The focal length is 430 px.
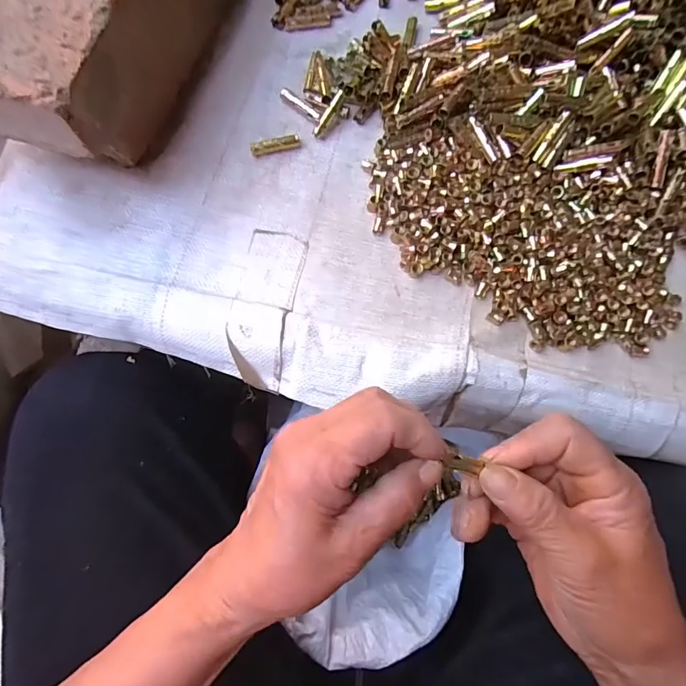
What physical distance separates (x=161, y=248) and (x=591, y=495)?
31.9cm

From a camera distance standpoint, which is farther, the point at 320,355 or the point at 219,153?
the point at 219,153

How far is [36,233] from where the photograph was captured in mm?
321

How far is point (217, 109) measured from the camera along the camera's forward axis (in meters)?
0.363

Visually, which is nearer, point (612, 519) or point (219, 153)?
point (612, 519)

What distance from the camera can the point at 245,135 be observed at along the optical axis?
35.7cm

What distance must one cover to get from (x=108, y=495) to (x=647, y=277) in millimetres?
418

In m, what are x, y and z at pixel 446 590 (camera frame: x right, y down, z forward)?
(0.101, 0.241, 0.424)

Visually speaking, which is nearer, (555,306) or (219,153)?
(555,306)

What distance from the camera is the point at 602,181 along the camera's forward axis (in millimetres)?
332

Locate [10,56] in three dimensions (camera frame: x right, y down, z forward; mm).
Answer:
(-187, -161, 244)

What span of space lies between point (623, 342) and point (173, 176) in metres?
0.364

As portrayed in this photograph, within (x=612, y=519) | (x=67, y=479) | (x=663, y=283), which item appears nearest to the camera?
(x=612, y=519)

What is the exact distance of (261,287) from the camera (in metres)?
0.318

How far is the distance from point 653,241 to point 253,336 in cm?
30.9

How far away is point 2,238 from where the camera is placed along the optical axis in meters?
0.320

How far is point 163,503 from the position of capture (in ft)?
1.048

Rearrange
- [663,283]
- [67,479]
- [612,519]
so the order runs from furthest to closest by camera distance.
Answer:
1. [663,283]
2. [67,479]
3. [612,519]

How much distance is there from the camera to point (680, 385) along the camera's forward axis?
308 millimetres

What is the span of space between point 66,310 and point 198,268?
0.103 meters

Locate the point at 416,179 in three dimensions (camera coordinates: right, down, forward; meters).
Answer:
(0.058, -0.129, 0.342)

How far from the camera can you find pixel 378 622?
41.4 centimetres

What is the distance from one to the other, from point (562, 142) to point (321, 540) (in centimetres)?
33.3
